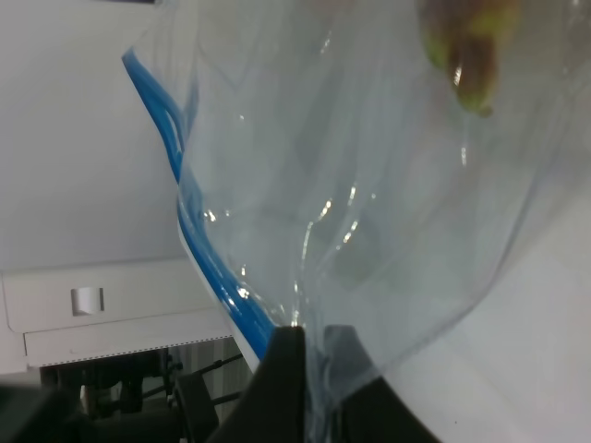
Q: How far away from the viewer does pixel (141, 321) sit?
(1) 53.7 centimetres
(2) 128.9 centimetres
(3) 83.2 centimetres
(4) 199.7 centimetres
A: (2)
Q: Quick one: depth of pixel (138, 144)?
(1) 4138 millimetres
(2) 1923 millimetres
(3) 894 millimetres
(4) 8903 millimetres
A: (3)
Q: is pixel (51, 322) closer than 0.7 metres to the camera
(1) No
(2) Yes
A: (1)
